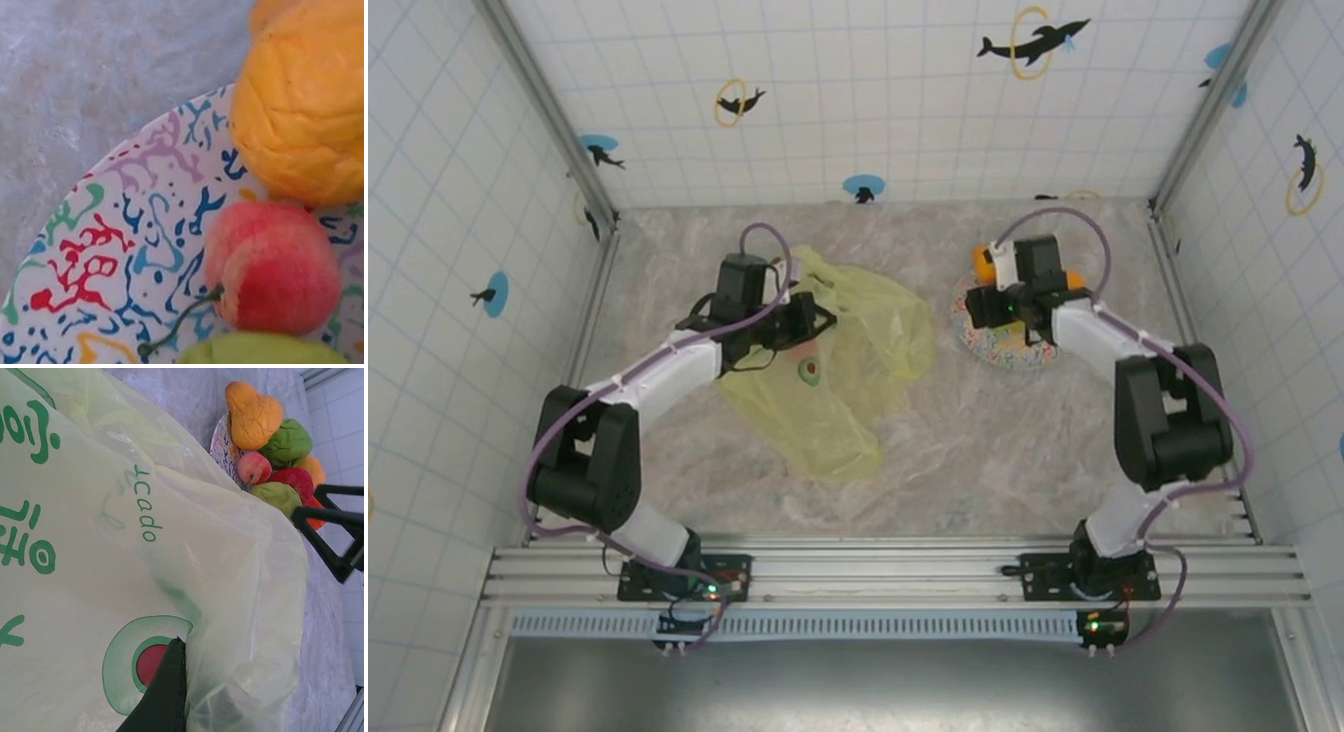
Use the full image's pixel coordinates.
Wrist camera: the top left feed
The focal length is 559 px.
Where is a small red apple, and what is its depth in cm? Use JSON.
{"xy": [279, 270], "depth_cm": 15.0}
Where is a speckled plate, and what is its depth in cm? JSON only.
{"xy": [94, 324], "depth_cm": 18.8}
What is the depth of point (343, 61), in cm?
14.4
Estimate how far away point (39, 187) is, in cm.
21.2
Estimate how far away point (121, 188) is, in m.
0.199
